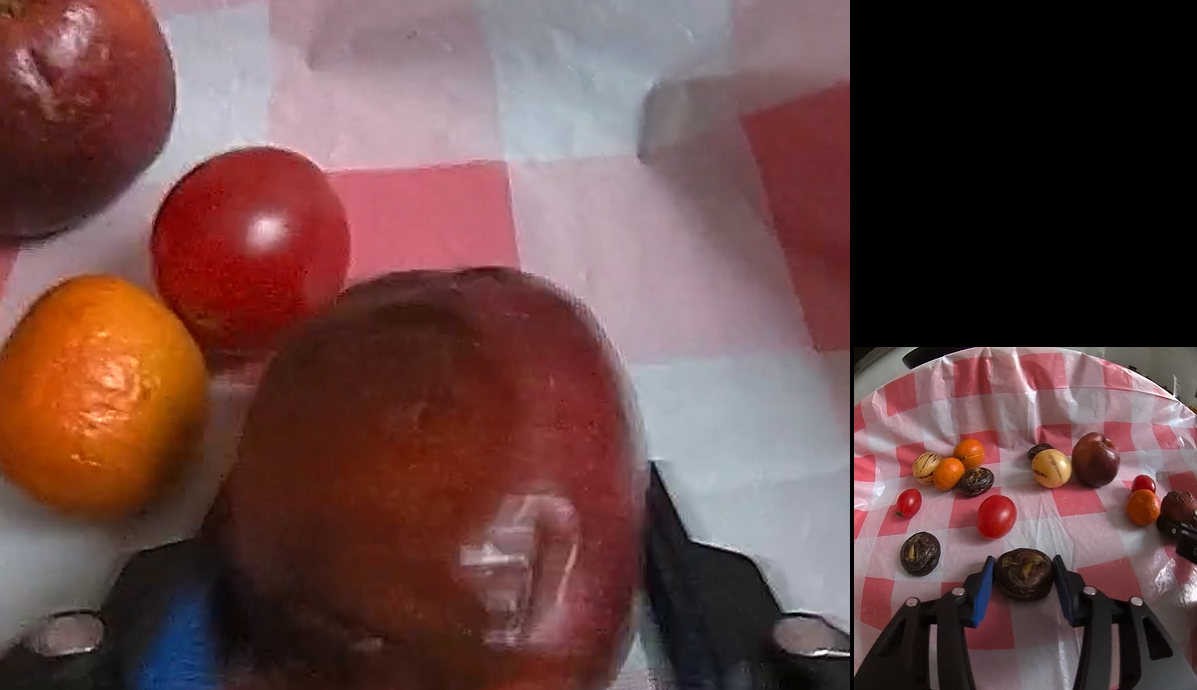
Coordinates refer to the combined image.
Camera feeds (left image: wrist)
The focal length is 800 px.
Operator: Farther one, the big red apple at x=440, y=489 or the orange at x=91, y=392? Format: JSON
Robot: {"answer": "orange"}
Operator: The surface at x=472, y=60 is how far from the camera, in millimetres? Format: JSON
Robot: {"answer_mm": 181}
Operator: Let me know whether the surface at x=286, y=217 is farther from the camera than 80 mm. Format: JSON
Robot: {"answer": true}
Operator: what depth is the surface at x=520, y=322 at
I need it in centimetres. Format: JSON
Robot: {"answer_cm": 9.6}
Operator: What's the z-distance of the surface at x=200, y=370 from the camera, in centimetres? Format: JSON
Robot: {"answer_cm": 12.4}
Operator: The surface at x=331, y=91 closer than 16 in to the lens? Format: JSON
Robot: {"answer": true}
